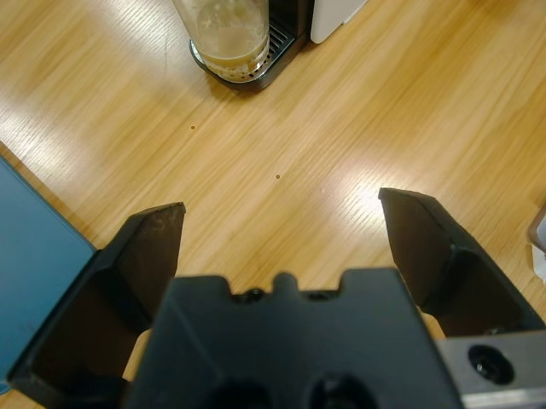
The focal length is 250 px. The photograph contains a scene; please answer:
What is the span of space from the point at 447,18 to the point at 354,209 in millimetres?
234

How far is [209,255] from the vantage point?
23.7 cm

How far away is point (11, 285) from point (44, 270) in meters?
0.04

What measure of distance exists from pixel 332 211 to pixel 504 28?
0.28 m

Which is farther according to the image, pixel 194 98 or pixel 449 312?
pixel 194 98

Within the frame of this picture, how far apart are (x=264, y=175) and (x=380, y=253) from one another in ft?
0.43

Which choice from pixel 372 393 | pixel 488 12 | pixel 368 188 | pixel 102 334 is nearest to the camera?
pixel 372 393

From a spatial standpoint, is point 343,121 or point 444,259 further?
point 343,121

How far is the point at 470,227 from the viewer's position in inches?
9.31

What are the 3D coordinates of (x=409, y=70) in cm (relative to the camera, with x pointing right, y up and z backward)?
(13.4, 15.4, -25.7)

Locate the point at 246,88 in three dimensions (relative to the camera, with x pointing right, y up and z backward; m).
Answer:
(-0.031, 0.127, -0.241)

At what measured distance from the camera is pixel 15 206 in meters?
0.24

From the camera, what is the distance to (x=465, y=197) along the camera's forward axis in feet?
0.79

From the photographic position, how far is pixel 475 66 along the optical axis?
0.26 metres

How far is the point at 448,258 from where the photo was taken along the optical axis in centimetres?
7.4

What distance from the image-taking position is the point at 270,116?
0.828ft

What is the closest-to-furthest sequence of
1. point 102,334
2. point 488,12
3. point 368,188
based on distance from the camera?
point 102,334 < point 368,188 < point 488,12

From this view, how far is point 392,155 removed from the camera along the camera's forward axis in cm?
24.7

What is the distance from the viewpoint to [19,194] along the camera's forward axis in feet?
0.80

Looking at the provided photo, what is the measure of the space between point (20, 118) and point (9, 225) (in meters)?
0.11

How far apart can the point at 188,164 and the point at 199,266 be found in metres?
0.10

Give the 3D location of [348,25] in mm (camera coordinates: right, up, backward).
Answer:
(73, 206, -264)

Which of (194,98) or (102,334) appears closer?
(102,334)
